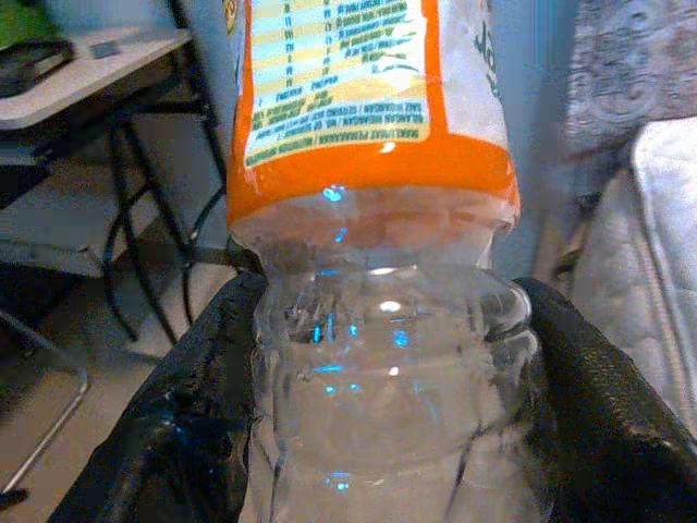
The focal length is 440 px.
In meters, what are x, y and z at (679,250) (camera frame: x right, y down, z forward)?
(0.334, -0.007, 0.443)

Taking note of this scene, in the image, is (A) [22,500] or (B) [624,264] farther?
(A) [22,500]

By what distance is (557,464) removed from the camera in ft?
0.23

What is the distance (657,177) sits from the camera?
51.0 centimetres

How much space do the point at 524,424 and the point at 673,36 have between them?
25.32 inches

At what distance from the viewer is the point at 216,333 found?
0.233ft

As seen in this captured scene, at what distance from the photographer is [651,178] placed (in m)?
0.51

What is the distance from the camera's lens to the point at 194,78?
33.11 inches

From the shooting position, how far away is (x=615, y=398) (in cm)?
6.1

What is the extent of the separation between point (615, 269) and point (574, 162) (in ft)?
0.58

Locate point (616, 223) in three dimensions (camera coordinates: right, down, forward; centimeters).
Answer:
(35.3, -4.3, 57.6)

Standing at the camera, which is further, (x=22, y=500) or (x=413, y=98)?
(x=22, y=500)

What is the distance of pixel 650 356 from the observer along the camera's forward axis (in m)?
0.43

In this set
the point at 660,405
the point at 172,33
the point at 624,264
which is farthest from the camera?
the point at 172,33

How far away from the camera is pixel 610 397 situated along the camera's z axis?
6.1cm

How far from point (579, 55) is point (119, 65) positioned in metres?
0.65

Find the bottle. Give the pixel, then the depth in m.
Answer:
(375, 165), 0.062 m

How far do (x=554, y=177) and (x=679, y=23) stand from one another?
0.784ft
